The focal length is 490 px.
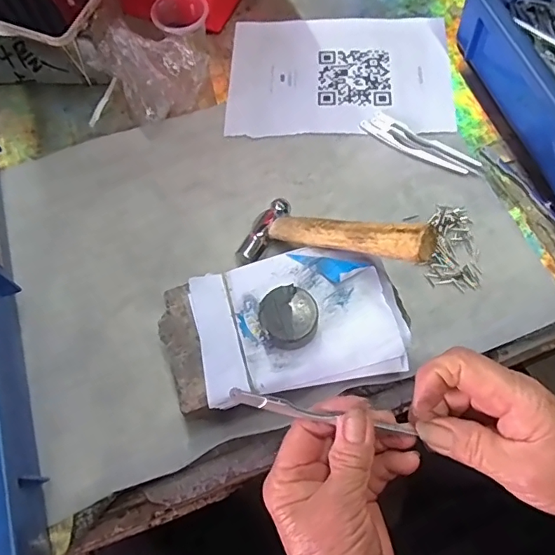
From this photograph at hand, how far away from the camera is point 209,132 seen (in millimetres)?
445

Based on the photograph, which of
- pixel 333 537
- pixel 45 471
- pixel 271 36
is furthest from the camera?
pixel 271 36

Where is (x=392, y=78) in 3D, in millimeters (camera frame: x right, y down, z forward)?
(108, -187, 459)

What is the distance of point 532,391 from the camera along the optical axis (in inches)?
9.54

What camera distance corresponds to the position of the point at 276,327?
311 millimetres

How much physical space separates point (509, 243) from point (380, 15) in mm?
273

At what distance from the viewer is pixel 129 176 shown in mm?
432

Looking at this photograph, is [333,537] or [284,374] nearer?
[333,537]

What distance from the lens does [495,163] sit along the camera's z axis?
1.383ft

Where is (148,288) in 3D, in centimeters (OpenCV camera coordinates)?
(-10.4, 0.9, 39.3)

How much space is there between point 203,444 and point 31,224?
237mm

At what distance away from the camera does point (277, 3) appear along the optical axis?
508 millimetres

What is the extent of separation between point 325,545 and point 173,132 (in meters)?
0.356

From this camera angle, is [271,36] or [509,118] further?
[271,36]

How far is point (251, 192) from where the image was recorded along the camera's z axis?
1.380ft

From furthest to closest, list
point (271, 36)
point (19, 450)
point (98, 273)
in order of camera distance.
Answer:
point (271, 36), point (98, 273), point (19, 450)

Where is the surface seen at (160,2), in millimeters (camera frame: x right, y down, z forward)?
(-104, -246, 437)

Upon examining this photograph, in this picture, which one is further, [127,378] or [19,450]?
[127,378]

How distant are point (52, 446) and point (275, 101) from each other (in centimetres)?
34.2

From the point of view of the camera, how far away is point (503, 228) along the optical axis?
0.396 m

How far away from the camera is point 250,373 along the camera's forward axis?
320mm

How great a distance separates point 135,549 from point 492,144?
1.494 feet

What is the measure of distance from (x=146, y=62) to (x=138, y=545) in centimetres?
40.8
